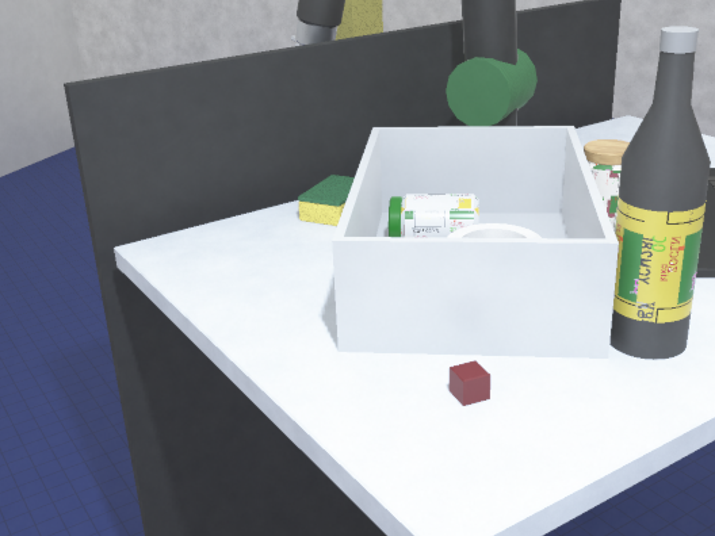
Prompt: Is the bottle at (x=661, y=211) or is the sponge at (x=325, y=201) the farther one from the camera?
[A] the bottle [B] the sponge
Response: [B] the sponge

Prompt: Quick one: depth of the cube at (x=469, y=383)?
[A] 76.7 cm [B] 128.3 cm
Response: [A] 76.7 cm

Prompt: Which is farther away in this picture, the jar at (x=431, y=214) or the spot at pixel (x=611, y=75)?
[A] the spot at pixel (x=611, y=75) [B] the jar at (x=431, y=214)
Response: [A] the spot at pixel (x=611, y=75)

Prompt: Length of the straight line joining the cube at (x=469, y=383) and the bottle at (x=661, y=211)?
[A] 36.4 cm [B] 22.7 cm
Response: [B] 22.7 cm

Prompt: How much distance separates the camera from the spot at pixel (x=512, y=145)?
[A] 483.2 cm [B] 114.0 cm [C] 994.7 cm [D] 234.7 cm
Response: [B] 114.0 cm

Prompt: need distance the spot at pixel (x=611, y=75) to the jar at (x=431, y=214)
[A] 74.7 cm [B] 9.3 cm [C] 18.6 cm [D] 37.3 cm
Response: [A] 74.7 cm

